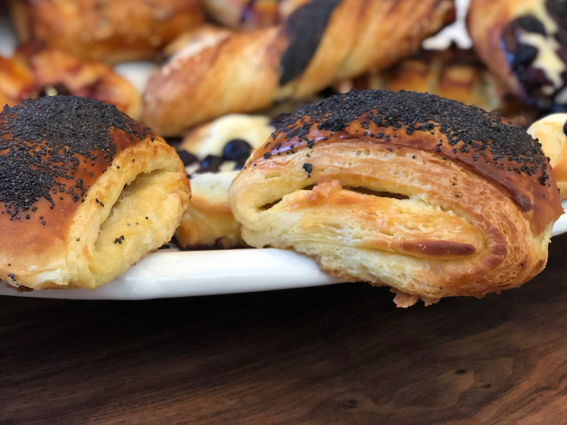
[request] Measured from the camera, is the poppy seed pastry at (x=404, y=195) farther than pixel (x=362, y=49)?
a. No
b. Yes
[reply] a.
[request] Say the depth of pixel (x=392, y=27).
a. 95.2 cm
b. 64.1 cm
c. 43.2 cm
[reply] c.
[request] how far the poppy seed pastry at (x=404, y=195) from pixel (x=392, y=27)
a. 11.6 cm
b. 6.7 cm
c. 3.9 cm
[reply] a.
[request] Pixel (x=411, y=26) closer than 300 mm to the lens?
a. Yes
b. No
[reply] b.
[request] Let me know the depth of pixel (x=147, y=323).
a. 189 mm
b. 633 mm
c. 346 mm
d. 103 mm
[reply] c.
